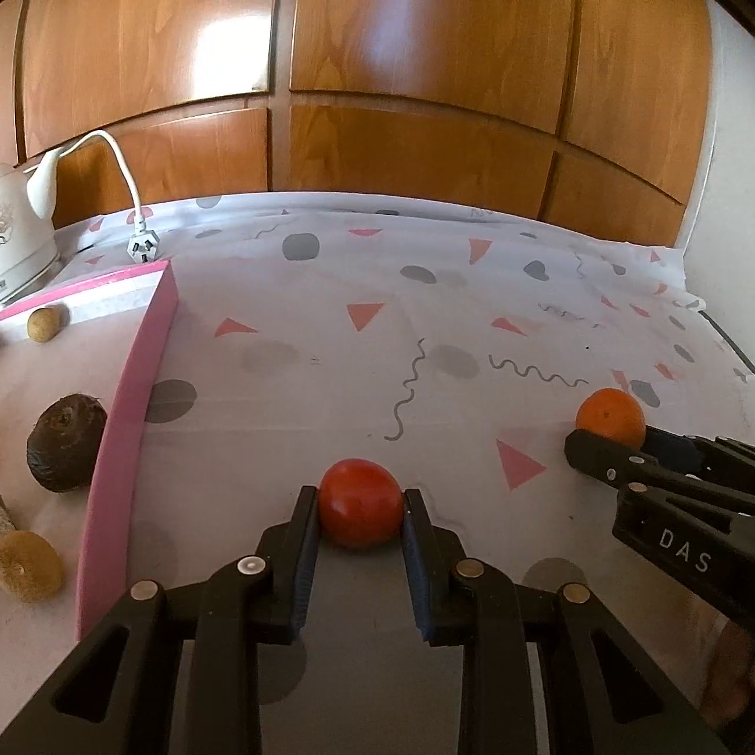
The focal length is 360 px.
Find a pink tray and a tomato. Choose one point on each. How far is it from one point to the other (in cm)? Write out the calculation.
Pink tray: at (128, 419), depth ≈ 11.6 cm
Tomato: at (359, 503), depth ≈ 10.4 cm
Gap in the image plane ≈ 9.1 cm
Depth gap = 11.6 - 10.4 = 1.2 cm
Distance = √(gap in the image plane² + depth gap²) = √(9.1² + 1.2²) = 9.2 cm
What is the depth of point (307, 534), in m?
0.09
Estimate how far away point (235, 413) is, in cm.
15.2
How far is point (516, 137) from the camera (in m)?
0.35
